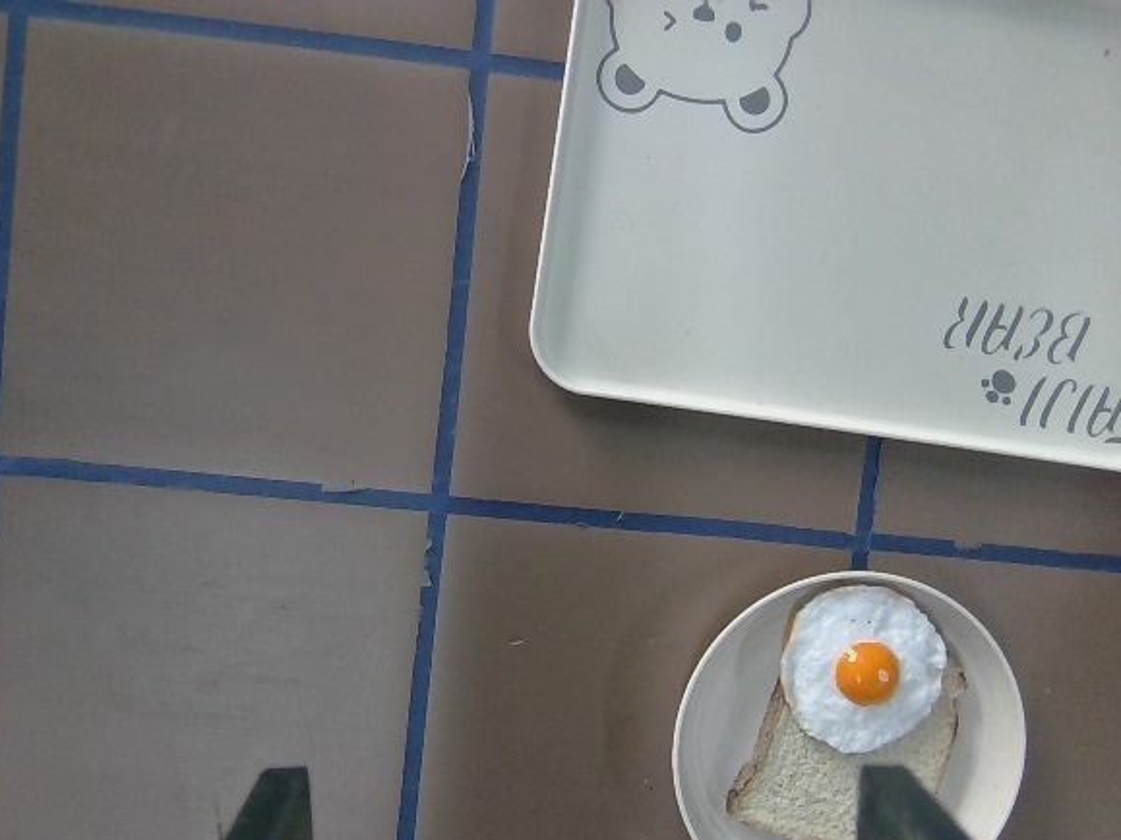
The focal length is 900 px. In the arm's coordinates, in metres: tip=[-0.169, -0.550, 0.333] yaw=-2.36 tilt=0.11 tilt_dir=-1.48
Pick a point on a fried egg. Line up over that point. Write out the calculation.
Fried egg: pixel (864, 657)
Where the gripper would land: (490, 557)
Offset right in the picture ≈ 0.196 m
Offset up in the picture ≈ -0.055 m
Picture right, in the arm's axes = (cos(yaw), sin(yaw)) = (cos(-2.36), sin(-2.36)) = (-0.710, -0.704)
Picture up, in the arm's axes = (-sin(yaw), cos(yaw)) = (0.704, -0.710)
Move = offset right × picture right + offset up × picture up = 0.196 × (-0.710, -0.704) + (-0.055) × (0.704, -0.710) = (-0.178, -0.099) m
Target = tip + move = (-0.169, -0.550) + (-0.178, -0.099) = (-0.347, -0.649) m
Distance to move = √((-0.178)² + (-0.099)²) = 0.204 m
Lined up to begin with (within 0.02 m)? 0.204 ≥ 0.02, so no
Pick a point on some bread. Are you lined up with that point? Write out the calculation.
Bread: pixel (796, 792)
Where the gripper would land: (490, 557)
Offset right in the picture ≈ 0.165 m
Offset up in the picture ≈ -0.134 m
Picture right, in the arm's axes = (cos(yaw), sin(yaw)) = (cos(-2.36), sin(-2.36)) = (-0.710, -0.704)
Picture up, in the arm's axes = (-sin(yaw), cos(yaw)) = (0.704, -0.710)
Move = offset right × picture right + offset up × picture up = 0.165 × (-0.710, -0.704) + (-0.134) × (0.704, -0.710) = (-0.211, -0.021) m
Target = tip + move = (-0.169, -0.550) + (-0.211, -0.021) = (-0.380, -0.571) m
Distance to move = √((-0.211)² + (-0.021)²) = 0.212 m
Lined up (within 0.02 m)? 0.212 ≥ 0.02, so no
